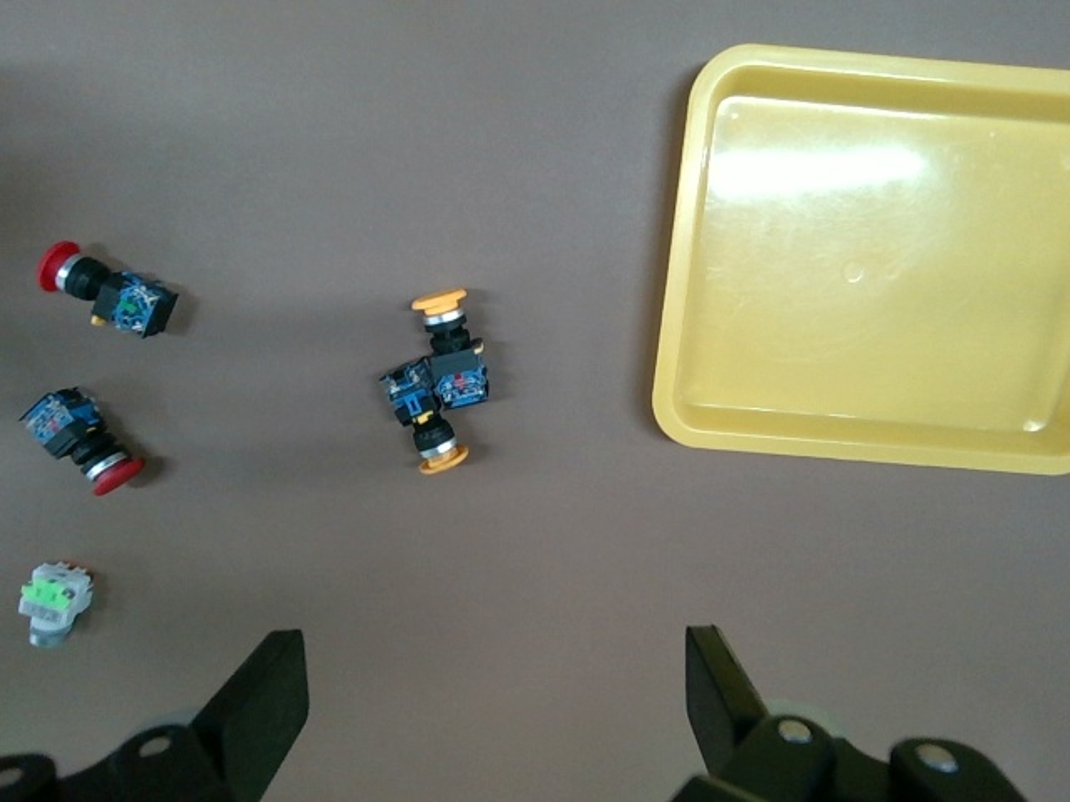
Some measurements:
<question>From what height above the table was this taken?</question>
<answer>Approximately 469 mm.</answer>
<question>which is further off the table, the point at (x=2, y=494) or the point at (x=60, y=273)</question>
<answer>The point at (x=60, y=273).</answer>
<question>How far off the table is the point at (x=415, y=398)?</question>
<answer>Approximately 33 mm.</answer>
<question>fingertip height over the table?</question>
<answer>Approximately 325 mm.</answer>
